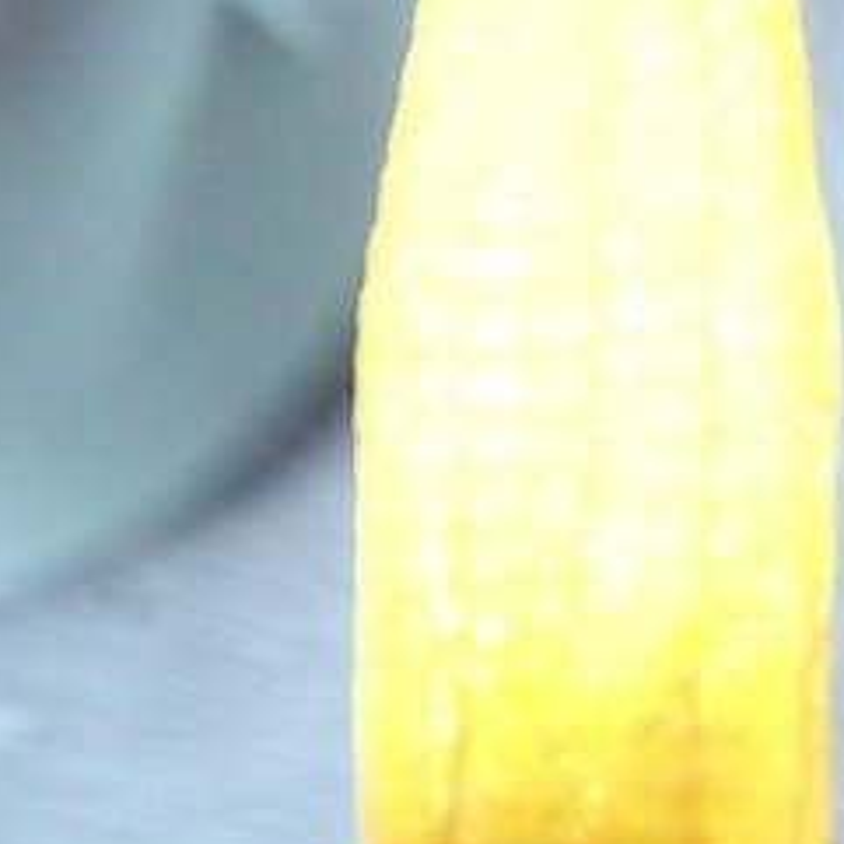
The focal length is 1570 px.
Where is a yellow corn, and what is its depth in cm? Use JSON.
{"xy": [600, 295], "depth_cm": 11.1}
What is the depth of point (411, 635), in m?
0.11
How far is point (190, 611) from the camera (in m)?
0.30
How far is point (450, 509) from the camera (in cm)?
10.9
